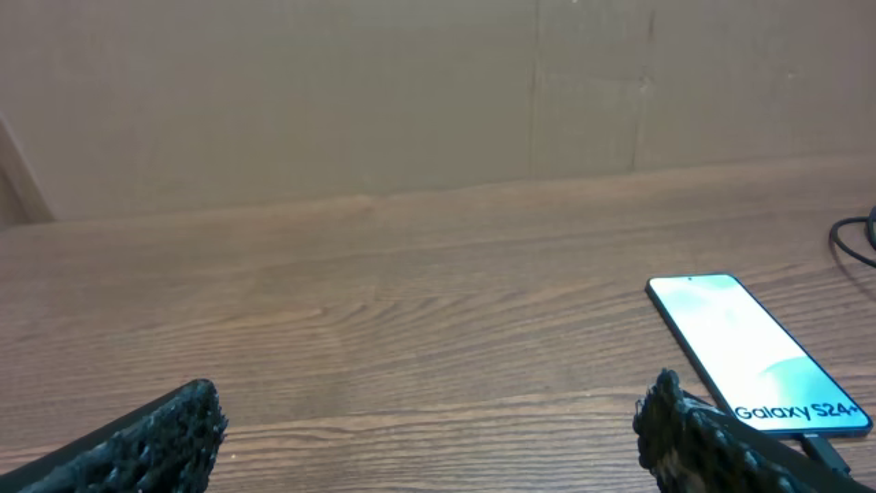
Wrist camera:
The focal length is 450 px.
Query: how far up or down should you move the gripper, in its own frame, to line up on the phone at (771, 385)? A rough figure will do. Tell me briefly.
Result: Move the gripper 13 cm down.
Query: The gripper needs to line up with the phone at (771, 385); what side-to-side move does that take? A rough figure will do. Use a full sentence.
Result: Seen from the wrist camera, the phone at (771, 385) is offset from the fingertips by 21 cm to the right.
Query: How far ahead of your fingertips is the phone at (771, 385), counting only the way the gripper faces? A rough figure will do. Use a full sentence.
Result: Ignoring sideways offset, the phone at (771, 385) is ahead of the fingertips along the tool axis by 15 cm.
